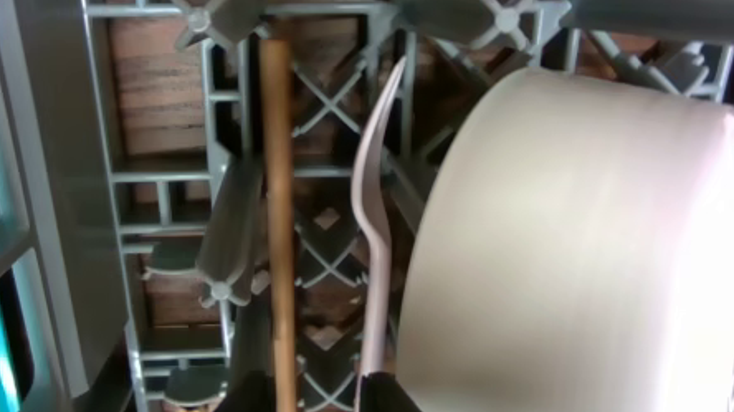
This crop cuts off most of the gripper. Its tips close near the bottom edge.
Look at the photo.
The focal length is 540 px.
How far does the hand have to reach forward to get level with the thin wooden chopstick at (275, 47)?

89mm

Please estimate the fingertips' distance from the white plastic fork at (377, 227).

80mm

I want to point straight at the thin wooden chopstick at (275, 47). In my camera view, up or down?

up

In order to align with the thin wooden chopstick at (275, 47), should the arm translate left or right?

left

